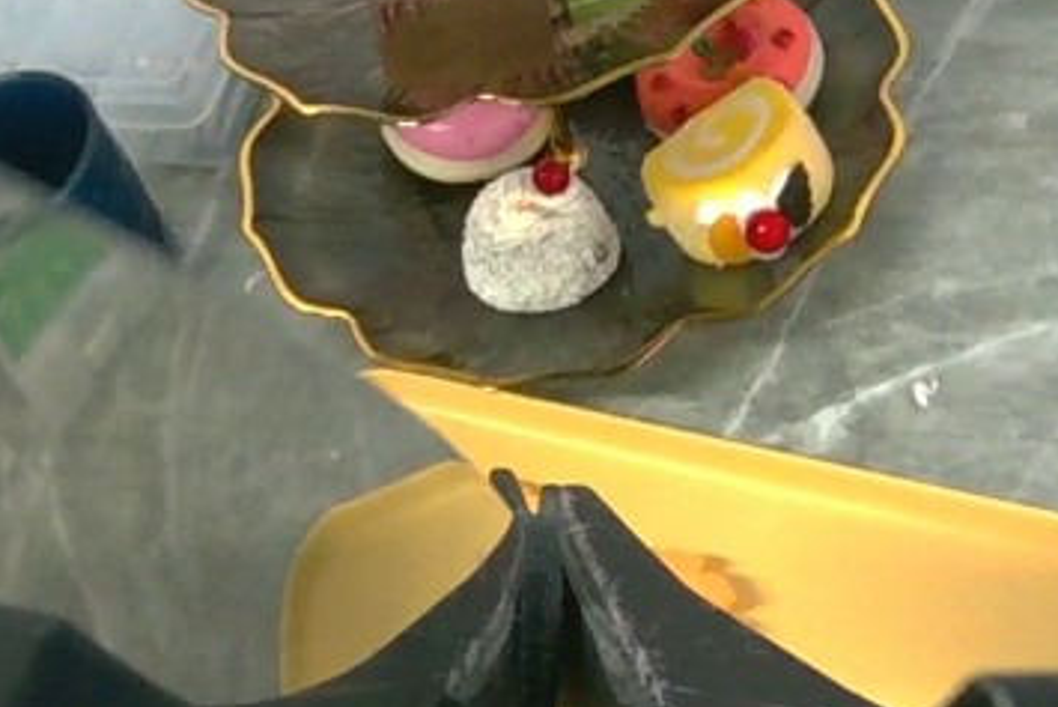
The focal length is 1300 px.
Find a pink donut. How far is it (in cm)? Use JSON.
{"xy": [493, 147], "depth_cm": 46.5}
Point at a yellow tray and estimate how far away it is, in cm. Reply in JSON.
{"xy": [922, 583], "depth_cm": 38.2}
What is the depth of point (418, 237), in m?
0.50
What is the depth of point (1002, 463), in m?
0.40
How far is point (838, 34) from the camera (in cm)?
46.7
